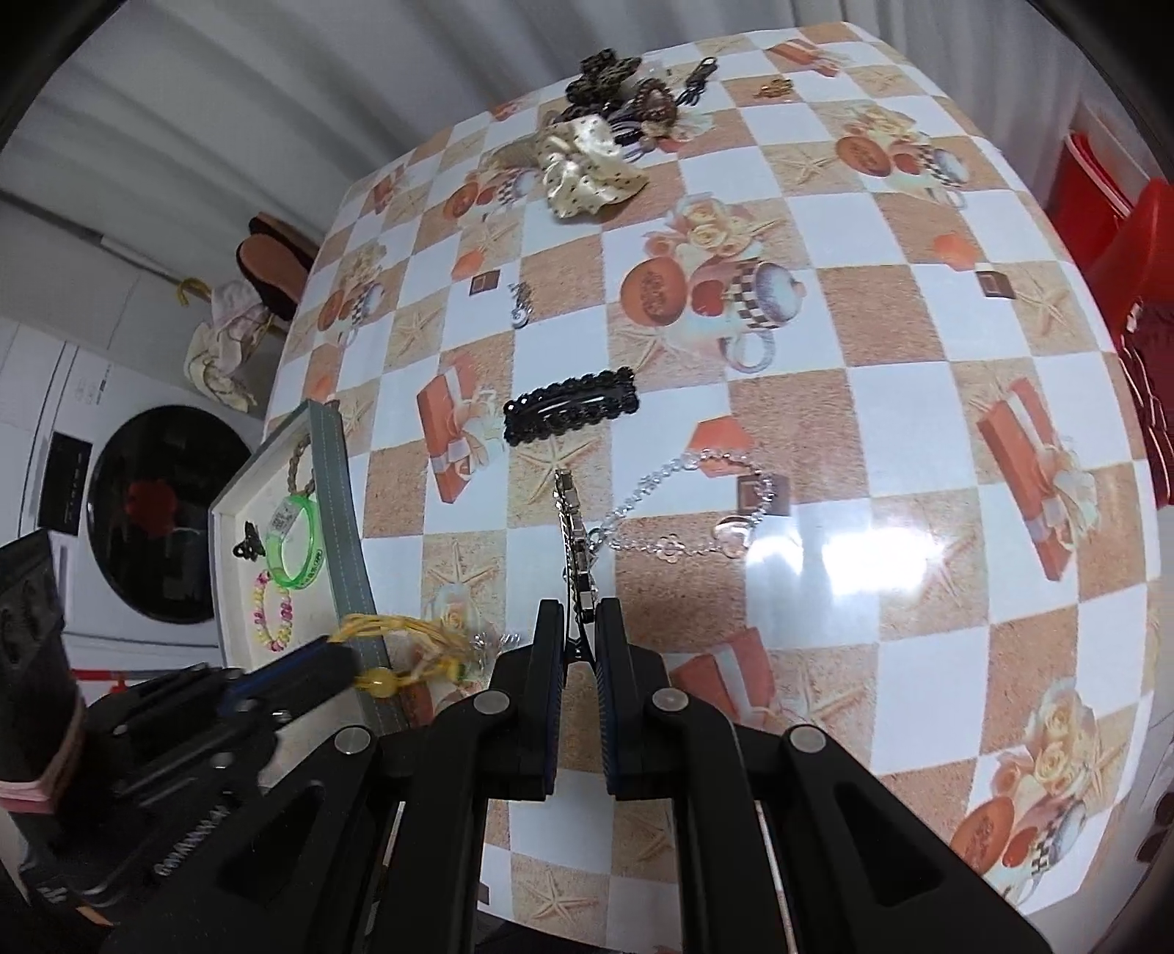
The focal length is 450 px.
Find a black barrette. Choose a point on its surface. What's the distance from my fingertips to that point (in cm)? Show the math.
Where the fingertips would meet: pixel (579, 625), depth ~ 12.9 cm
Black barrette: pixel (577, 402), depth ~ 24.7 cm
Ahead = object depth - fingertip depth = 24.7 - 12.9 = 11.8 cm
Right of the fingertips ~ 0.0 cm
Down from the fingertips ~ -9.1 cm
Total distance = sqrt(ahead**2 + right**2 + down**2) = sqrt(11.8**2 + 0.0**2 + (-9.1)**2) = 14.9 cm
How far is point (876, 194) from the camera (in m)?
0.193
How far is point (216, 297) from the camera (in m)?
0.680
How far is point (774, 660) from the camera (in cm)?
18.3
